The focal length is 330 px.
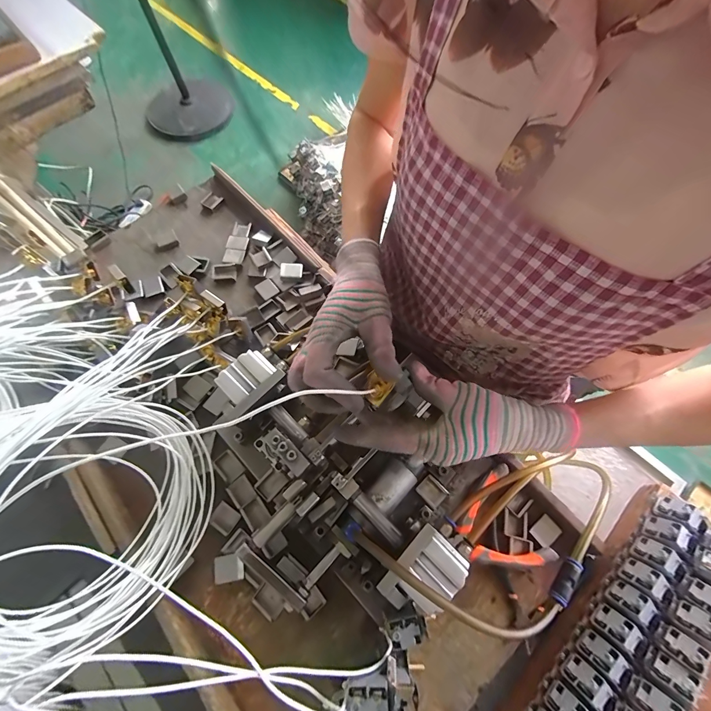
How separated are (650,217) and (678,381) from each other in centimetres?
21.8

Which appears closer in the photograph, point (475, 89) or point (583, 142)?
point (583, 142)

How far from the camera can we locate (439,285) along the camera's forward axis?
291 mm

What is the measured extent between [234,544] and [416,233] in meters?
0.382

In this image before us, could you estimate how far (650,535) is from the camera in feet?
1.162

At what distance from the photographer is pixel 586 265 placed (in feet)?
0.638

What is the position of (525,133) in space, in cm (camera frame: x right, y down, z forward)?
(9.6, -12.7, 18.9)

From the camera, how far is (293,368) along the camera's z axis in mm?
288

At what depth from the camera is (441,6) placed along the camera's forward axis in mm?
207

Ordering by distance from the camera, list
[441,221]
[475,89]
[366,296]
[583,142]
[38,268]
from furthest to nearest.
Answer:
[38,268]
[366,296]
[441,221]
[475,89]
[583,142]

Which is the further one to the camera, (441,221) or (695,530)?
(695,530)

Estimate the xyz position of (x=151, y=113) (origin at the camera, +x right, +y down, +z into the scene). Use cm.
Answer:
(-104.9, -124.2, 170.5)

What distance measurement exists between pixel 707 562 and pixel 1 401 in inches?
29.59

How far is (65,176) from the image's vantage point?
1361mm

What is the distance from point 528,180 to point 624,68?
0.057m

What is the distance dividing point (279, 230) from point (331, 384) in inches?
14.80

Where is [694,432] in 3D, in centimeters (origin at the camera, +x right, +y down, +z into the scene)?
(28.5, 6.5, 28.0)

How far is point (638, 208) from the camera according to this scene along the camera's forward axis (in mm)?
167

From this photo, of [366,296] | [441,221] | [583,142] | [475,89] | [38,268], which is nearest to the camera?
[583,142]

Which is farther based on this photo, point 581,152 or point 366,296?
point 366,296

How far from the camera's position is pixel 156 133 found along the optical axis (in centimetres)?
168.3

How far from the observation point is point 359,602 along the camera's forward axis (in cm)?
35.3

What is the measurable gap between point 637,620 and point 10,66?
1324 mm
